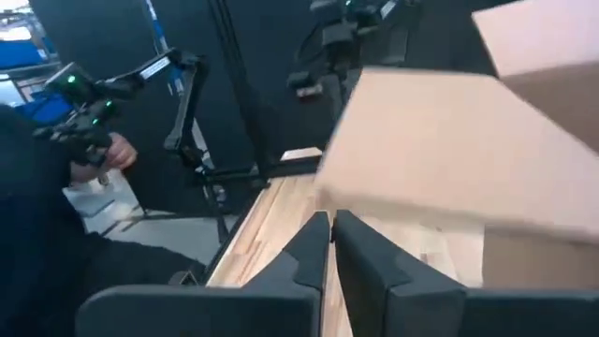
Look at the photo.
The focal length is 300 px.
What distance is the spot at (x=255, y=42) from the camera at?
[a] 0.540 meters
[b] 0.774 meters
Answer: b
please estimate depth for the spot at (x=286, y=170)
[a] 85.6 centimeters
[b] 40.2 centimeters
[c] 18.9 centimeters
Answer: a
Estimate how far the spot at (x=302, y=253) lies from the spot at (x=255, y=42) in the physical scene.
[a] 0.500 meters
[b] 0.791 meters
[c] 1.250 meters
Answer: b
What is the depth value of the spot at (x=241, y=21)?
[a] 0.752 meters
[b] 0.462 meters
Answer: a
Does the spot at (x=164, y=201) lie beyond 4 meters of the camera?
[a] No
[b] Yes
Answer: a
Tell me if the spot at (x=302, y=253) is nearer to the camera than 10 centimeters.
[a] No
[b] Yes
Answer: b
